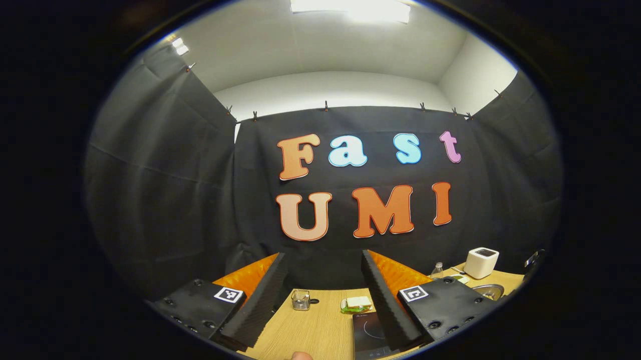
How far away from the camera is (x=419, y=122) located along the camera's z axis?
0.939m

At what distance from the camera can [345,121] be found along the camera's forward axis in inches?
40.70

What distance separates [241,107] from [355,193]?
92.44 inches

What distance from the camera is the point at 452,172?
2.615 ft

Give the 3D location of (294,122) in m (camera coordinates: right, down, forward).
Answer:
(-0.187, -0.503, 1.097)

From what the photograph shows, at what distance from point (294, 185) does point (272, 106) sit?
174.9 cm

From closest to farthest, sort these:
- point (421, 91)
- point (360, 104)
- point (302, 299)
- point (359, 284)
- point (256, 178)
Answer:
point (302, 299) < point (359, 284) < point (256, 178) < point (360, 104) < point (421, 91)

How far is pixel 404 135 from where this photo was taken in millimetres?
923

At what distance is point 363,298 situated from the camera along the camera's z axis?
1.644ft

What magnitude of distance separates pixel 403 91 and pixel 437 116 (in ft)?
4.802

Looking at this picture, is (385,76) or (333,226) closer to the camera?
(333,226)

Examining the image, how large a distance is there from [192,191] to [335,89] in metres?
2.299

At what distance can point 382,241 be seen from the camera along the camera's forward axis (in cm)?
76.5

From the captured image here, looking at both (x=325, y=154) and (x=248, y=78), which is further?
(x=248, y=78)

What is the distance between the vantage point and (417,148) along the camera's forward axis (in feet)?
2.889

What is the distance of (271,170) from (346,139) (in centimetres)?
53.2

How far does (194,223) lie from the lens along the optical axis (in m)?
0.524

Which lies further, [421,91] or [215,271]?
[421,91]

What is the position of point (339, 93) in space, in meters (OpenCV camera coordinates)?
(0.275, -1.448, 1.957)

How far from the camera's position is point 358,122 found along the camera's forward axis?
40.02 inches

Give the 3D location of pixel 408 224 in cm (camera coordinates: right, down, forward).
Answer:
(49.4, 26.6, 76.5)

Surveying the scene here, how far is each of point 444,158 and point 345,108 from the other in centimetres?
83.0

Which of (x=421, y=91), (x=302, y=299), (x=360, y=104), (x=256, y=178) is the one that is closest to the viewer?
(x=302, y=299)
